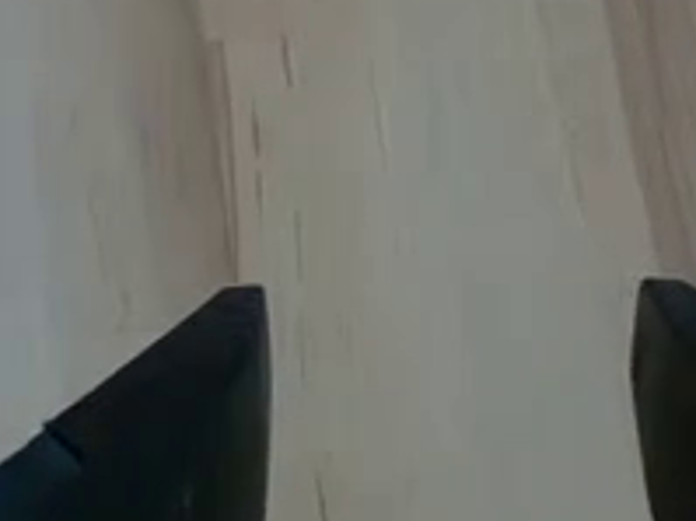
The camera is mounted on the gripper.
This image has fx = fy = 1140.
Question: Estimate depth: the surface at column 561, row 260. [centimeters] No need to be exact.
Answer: 30

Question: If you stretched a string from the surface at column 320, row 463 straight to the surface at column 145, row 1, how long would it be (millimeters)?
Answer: 125

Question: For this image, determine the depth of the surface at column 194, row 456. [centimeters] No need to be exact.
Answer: 8

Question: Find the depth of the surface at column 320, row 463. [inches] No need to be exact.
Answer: 11

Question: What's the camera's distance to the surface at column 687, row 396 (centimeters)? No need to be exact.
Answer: 9

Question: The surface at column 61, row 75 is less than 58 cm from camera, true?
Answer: yes

